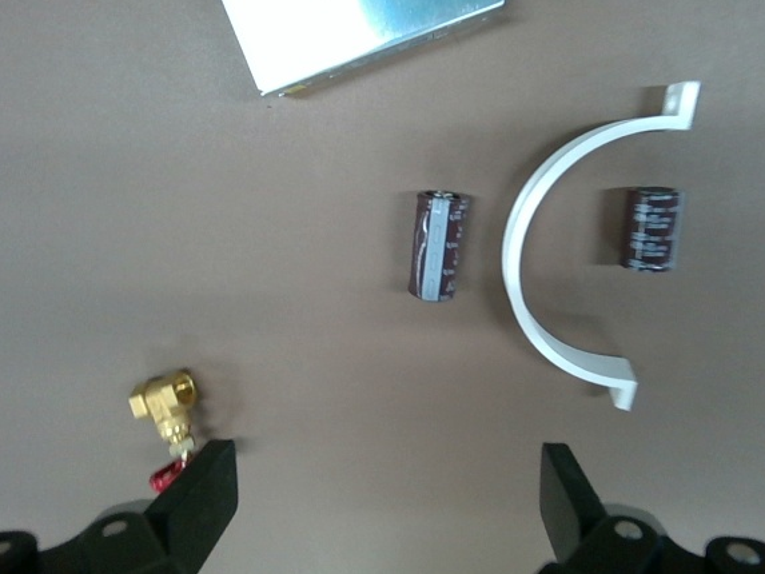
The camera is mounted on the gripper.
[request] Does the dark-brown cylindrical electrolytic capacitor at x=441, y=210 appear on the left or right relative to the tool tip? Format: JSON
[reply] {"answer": "right"}
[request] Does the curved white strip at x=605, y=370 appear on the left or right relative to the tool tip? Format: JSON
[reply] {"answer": "right"}
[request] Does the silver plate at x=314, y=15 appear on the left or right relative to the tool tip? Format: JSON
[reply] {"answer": "left"}
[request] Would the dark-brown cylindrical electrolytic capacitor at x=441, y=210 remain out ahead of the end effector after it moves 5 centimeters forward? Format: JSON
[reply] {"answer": true}
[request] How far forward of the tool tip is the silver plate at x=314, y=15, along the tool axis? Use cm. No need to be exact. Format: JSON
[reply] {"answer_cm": 10}
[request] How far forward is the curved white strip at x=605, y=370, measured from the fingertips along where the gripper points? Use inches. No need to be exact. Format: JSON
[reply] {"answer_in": 6}
